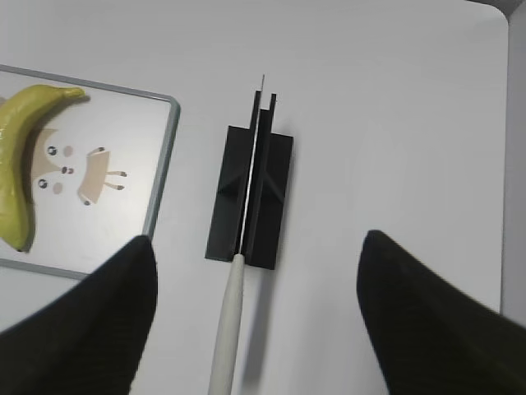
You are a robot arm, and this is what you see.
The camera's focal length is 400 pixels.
TCP to the handle at pixel (223, 364) along tool axis - 0.135 m
vertical end effector jog to the handle at pixel (223, 364) in wrist frame - down by 0.191 m
the handle at pixel (223, 364) horizontal side vs hand - left
